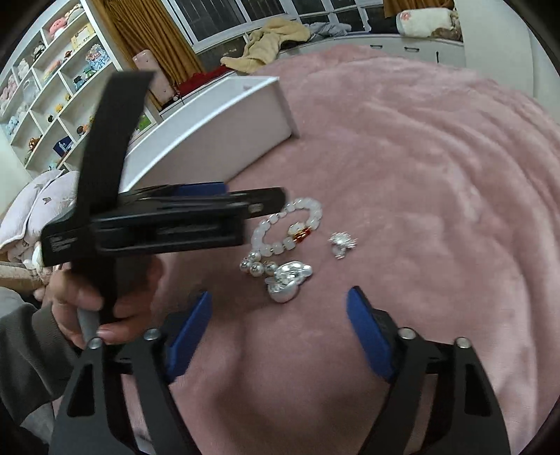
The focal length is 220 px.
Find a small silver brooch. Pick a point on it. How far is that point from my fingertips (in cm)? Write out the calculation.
Where the fingertips would meet: at (282, 291), depth ≈ 12.9 cm
Small silver brooch: at (341, 243), depth ≈ 15.9 cm
Ahead = object depth − fingertip depth = 15.9 − 12.9 = 3.0 cm
Right of the fingertips ≈ 4.6 cm
Down from the fingertips ≈ -2.8 cm
Distance = √(ahead² + right² + down²) = √(3.0² + 4.6² + (-2.8)²) = 6.2 cm
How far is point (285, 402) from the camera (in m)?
0.101
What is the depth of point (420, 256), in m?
0.125
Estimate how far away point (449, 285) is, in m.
0.103
